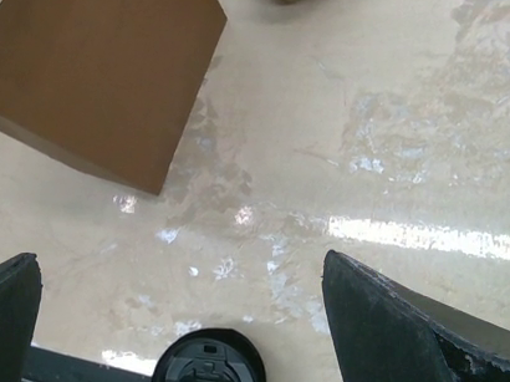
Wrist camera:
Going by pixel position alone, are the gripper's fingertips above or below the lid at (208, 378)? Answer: above
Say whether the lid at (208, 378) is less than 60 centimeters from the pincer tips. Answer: yes
